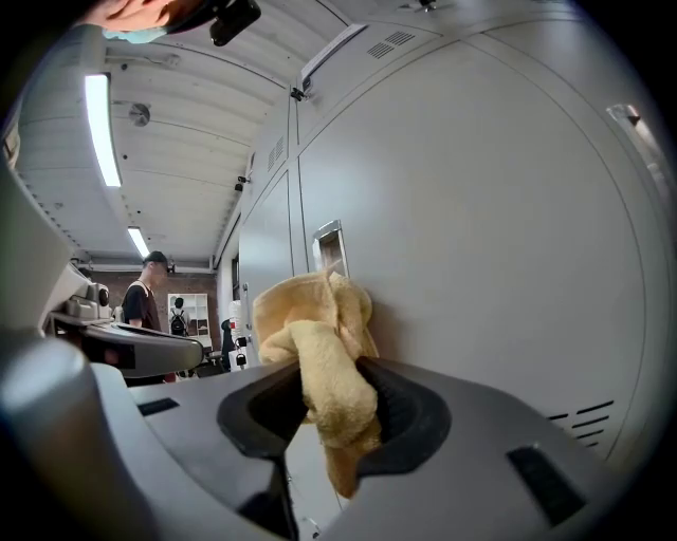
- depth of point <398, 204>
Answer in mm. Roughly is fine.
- around 105 mm
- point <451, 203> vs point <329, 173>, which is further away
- point <329, 173>
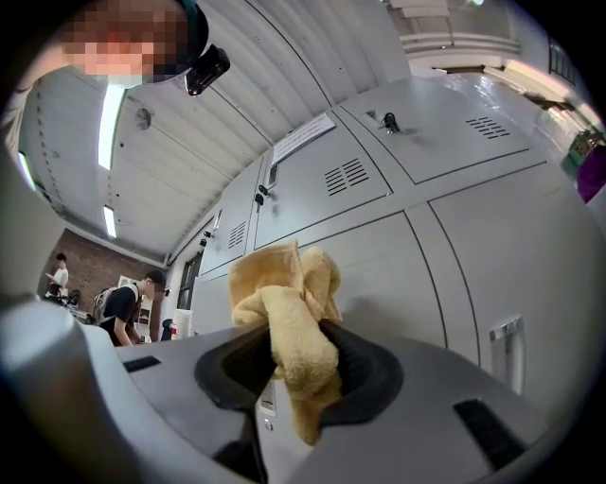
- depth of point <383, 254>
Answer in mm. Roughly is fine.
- around 142 mm
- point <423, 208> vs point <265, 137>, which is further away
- point <265, 137>
